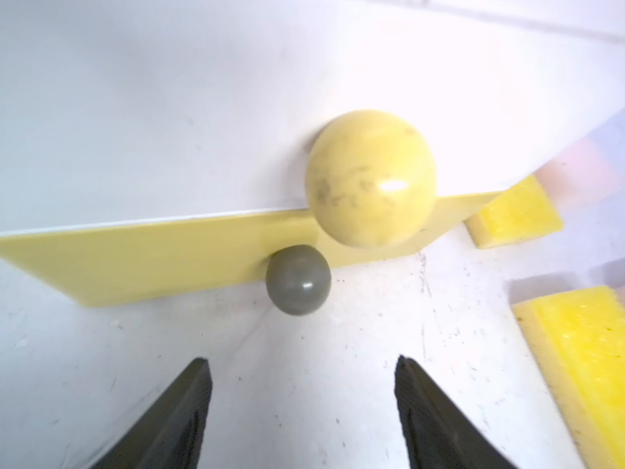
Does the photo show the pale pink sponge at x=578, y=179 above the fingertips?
Yes.
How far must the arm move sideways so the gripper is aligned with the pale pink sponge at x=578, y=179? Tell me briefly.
My estimate is 22.6 cm to the right.
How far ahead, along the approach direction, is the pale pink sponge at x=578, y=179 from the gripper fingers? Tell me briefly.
15.8 cm from the fingertips.
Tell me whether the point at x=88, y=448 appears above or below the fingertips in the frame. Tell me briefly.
In the frame, the point at x=88, y=448 is below the fingertips.
